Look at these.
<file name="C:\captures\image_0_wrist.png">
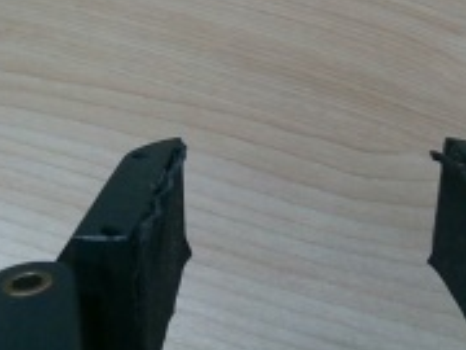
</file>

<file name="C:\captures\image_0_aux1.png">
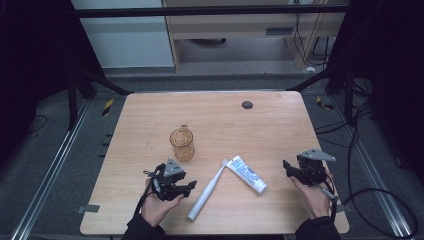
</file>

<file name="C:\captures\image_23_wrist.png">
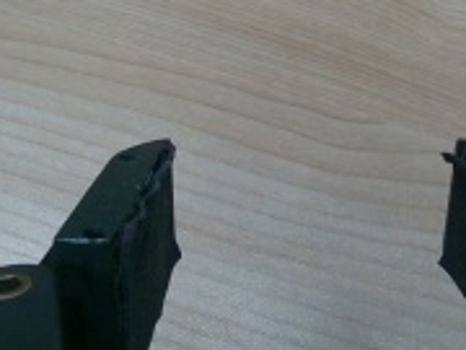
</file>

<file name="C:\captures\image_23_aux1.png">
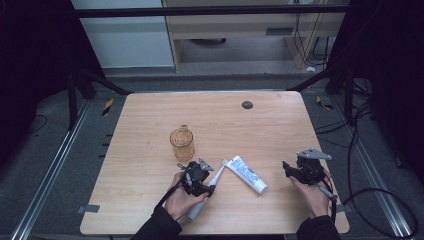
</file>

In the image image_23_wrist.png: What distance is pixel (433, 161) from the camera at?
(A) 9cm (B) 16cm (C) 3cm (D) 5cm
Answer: (B) 16cm
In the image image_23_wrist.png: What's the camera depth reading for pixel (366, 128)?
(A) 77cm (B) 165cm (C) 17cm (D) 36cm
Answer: (C) 17cm
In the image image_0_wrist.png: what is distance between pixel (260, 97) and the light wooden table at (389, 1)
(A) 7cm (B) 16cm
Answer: (A) 7cm
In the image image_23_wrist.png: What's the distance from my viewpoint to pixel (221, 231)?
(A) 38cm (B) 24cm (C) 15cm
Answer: (C) 15cm
